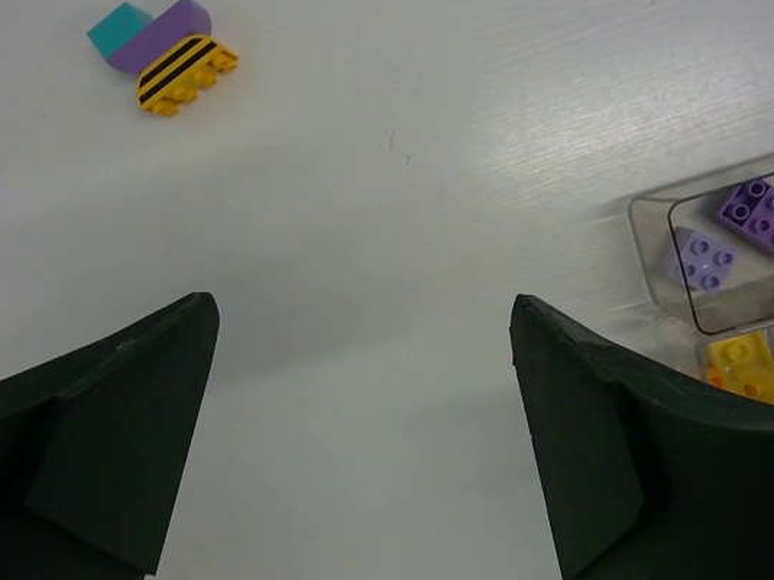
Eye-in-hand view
With x increasing rightward in the image, would sorting the list [the teal brick near (126, 20), the lilac brick near (708, 259)] by descending x leave it unchanged? no
If someone looked at this image through the back of the sheet, on which side of the teal brick near (126, 20) would they see the lilac brick near (708, 259), right or left? left
